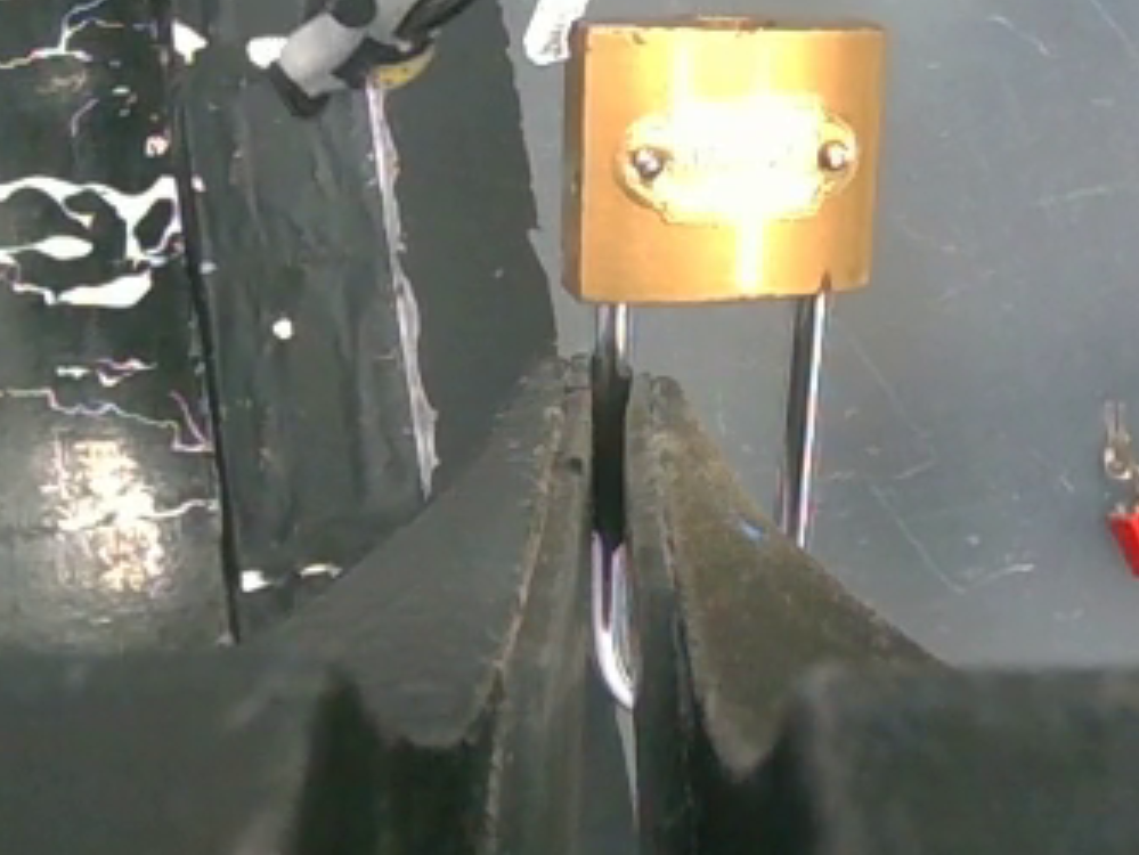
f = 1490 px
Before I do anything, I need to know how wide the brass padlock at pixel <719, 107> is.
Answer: About 3 cm
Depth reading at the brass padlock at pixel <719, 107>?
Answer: About 13 cm
